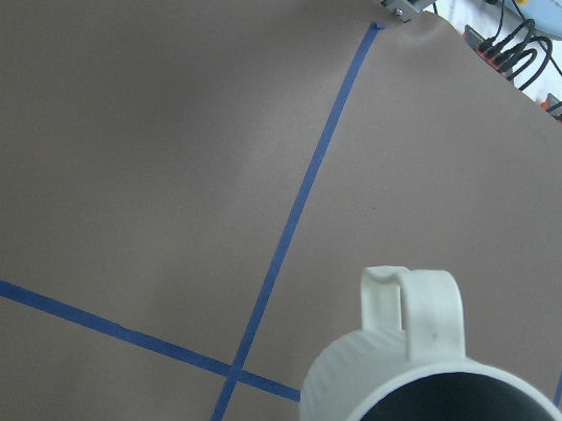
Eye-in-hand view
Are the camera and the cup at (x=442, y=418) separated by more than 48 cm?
No.
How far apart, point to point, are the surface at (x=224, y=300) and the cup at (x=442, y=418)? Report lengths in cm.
22.1
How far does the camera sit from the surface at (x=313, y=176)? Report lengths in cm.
44.1
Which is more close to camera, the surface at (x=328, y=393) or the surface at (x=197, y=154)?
surface at (x=328, y=393)
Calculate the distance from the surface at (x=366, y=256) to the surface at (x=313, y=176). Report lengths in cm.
9.3
